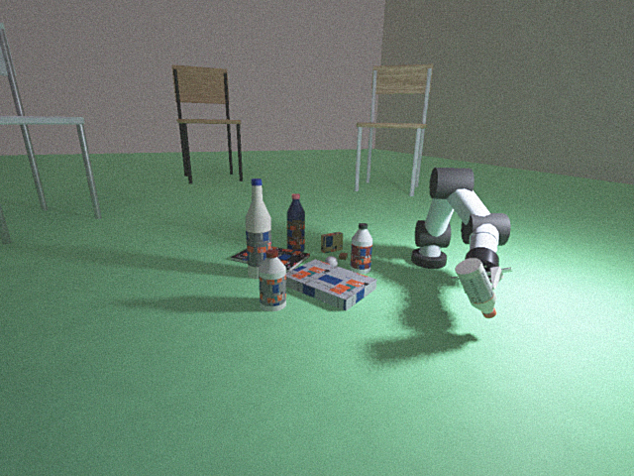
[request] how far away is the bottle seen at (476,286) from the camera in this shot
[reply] 72.1cm
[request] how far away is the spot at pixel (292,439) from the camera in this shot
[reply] 52.0cm
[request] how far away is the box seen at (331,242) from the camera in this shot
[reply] 125.4cm
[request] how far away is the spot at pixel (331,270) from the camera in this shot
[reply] 103.5cm
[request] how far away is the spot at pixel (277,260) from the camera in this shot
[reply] 85.1cm
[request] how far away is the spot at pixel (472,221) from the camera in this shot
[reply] 92.0cm
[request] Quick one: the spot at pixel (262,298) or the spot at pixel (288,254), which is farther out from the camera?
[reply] the spot at pixel (288,254)
